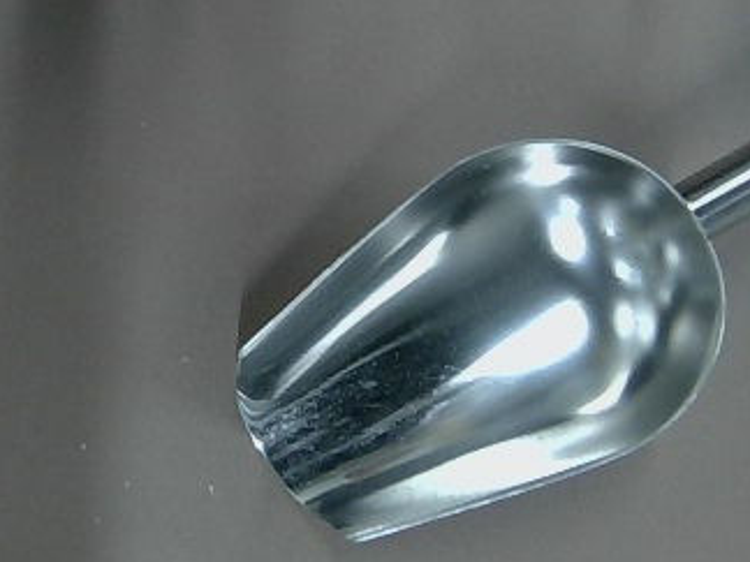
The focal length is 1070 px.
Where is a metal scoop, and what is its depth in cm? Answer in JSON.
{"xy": [524, 322], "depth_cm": 32.4}
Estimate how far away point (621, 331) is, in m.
0.319
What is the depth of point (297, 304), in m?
0.323
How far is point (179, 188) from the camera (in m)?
0.347
